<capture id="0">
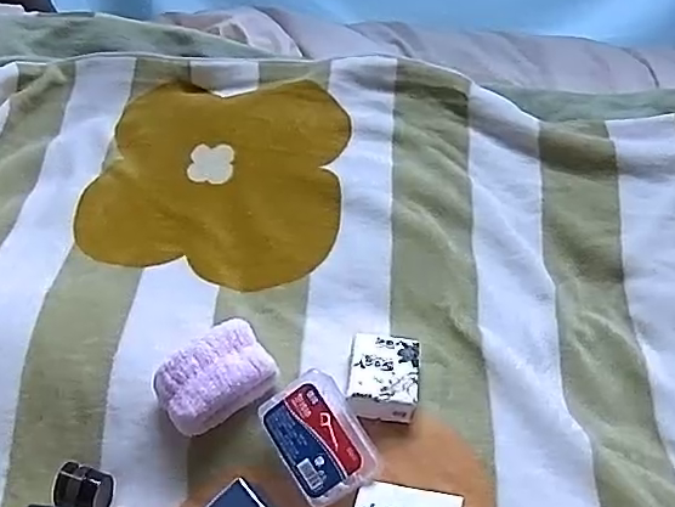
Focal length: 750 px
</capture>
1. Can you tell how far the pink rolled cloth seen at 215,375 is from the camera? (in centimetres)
48.9
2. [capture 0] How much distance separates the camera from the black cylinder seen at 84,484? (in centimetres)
46.5
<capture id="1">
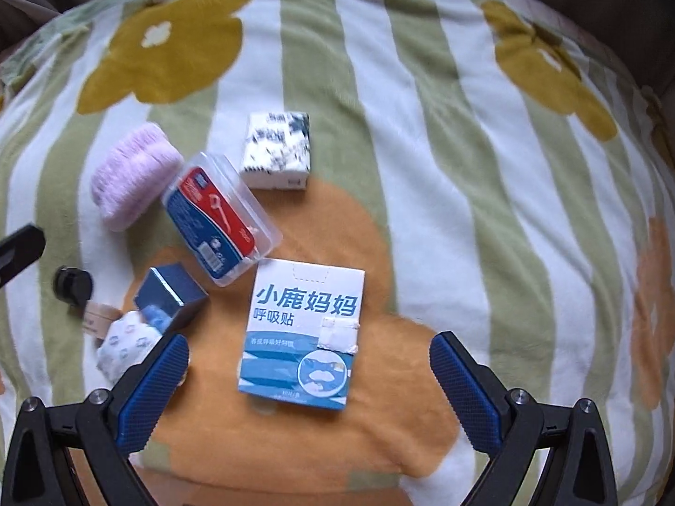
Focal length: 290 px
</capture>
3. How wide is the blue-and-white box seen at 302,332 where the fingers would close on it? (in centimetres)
6.8
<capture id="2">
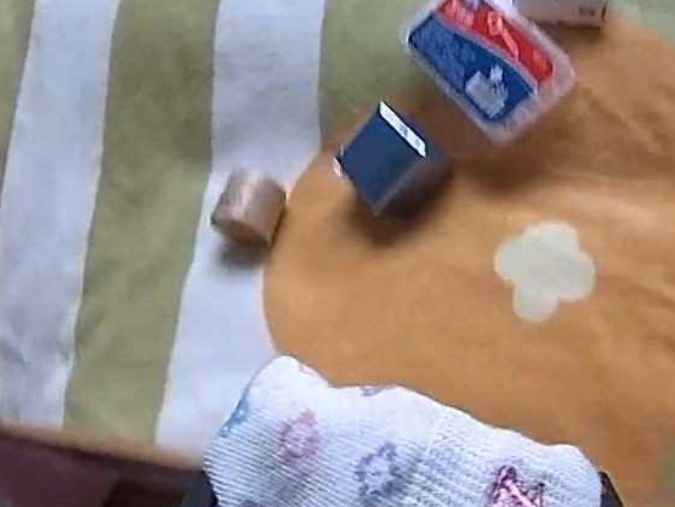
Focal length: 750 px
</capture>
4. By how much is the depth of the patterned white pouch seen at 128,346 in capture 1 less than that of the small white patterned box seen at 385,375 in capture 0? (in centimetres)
35.3
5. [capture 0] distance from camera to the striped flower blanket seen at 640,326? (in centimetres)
58.2
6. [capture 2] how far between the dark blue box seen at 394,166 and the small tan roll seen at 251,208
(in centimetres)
7.7
